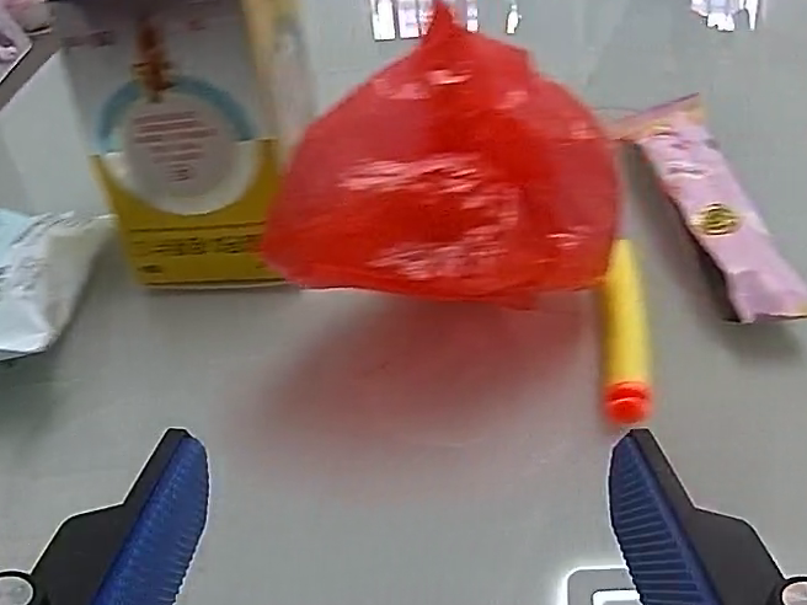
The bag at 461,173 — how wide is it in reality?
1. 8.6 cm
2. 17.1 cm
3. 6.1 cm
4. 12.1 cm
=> 1
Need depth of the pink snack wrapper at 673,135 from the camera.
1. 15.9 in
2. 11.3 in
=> 2
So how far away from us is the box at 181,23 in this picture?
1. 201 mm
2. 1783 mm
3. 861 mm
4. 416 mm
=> 1
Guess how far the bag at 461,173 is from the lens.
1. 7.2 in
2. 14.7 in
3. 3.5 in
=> 1
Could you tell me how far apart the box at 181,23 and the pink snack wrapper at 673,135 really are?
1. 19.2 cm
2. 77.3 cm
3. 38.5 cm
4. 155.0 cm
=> 1
